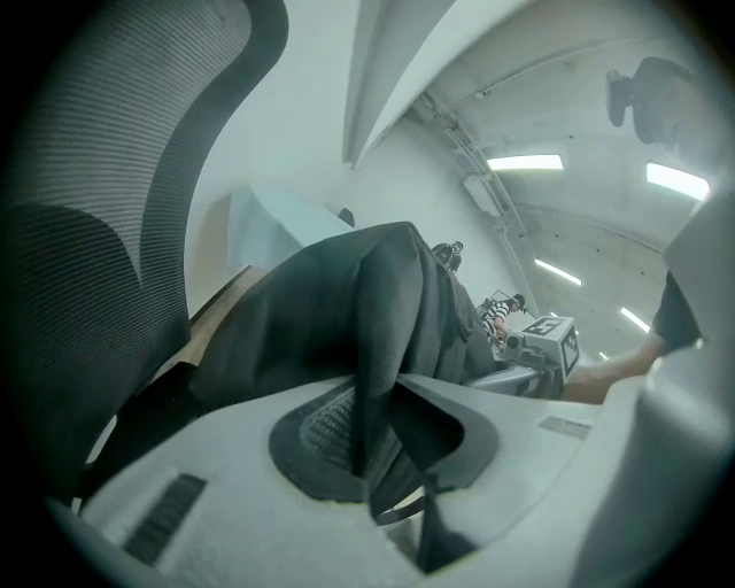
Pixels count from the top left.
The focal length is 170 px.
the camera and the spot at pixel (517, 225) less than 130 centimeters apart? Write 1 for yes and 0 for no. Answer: 0
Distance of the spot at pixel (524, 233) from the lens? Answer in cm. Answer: 320.7 centimeters
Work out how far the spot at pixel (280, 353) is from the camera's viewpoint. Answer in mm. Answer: 115 millimeters
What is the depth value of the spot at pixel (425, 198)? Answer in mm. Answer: 3481 millimeters
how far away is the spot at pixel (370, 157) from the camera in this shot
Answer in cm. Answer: 298.0 centimeters
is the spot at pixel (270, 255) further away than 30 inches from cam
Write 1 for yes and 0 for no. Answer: 0
